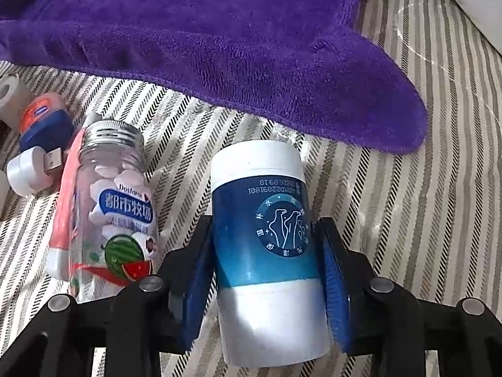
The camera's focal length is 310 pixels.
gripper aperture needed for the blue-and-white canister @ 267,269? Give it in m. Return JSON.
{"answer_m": 0.031}
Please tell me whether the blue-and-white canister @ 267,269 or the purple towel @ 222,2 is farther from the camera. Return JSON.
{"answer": "purple towel"}
